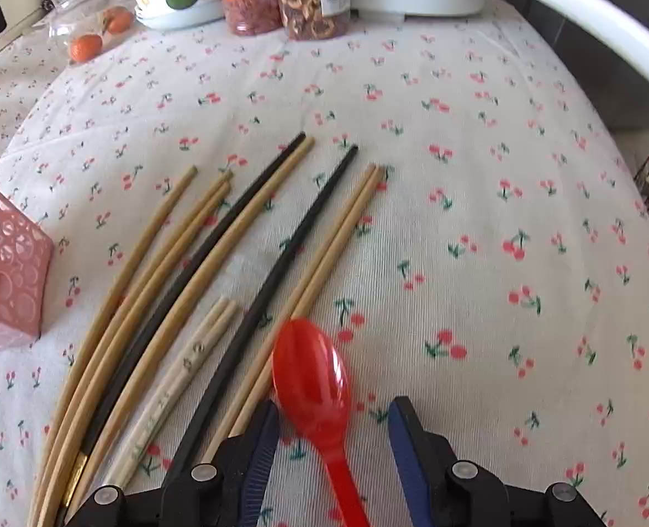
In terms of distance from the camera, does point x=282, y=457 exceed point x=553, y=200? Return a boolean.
false
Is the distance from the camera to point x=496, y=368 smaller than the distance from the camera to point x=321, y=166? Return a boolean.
true
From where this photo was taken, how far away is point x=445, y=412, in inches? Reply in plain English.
It's about 4.5 in away.
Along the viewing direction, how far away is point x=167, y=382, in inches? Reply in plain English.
4.8 in or so.
